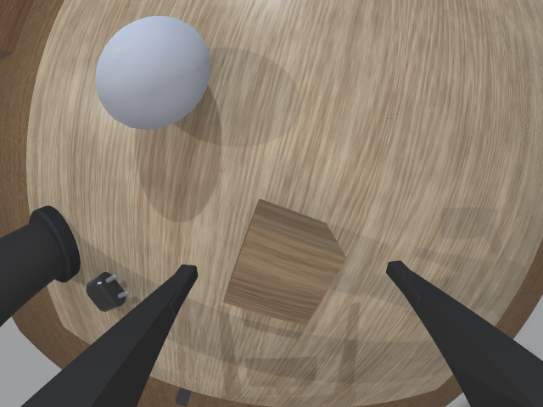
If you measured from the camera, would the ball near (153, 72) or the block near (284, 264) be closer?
The ball.
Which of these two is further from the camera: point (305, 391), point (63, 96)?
Point (305, 391).
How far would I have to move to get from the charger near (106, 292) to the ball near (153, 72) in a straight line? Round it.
Roughly 19 cm.
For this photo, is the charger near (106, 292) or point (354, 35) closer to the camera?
Point (354, 35).
